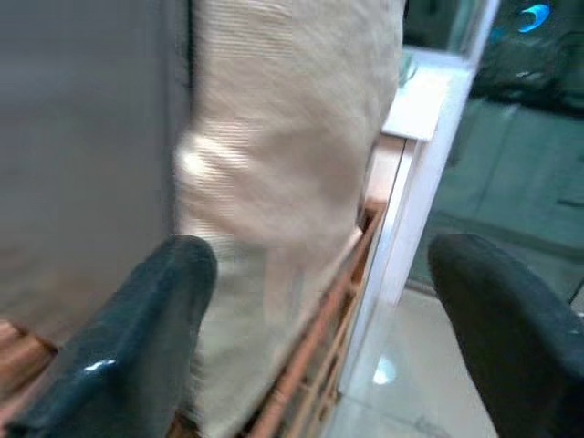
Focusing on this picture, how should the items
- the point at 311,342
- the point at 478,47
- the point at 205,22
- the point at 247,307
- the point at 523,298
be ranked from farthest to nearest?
the point at 478,47
the point at 311,342
the point at 247,307
the point at 205,22
the point at 523,298

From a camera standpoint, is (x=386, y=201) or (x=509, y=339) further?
(x=386, y=201)

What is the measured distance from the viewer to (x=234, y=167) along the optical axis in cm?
15.6

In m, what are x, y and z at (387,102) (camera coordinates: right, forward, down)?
(0.087, 0.348, -0.109)

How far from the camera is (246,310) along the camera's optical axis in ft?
0.678

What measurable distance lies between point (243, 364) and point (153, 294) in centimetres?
17.6

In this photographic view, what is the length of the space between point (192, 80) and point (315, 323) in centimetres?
29.0

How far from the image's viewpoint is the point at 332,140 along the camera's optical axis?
23.0 cm

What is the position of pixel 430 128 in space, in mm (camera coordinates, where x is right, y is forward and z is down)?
(219, 597, -146)

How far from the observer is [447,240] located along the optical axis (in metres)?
0.095

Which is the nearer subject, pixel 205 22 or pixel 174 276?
pixel 174 276

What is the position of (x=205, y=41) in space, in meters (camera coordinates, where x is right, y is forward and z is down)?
(-0.031, 0.130, -0.062)

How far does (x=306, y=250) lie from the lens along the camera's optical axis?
0.264 metres

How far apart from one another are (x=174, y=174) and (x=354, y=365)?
41.16 inches

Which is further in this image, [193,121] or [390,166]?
[390,166]

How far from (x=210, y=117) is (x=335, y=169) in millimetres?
131

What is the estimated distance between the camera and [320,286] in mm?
357

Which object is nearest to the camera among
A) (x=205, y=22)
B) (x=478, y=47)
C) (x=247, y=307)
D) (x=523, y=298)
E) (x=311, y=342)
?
(x=523, y=298)

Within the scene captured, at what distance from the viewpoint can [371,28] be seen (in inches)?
9.20

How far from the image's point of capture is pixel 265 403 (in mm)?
286

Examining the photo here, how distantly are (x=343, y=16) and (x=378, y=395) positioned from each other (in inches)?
40.09

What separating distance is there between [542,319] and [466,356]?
26 mm

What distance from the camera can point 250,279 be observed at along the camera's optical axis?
0.647ft
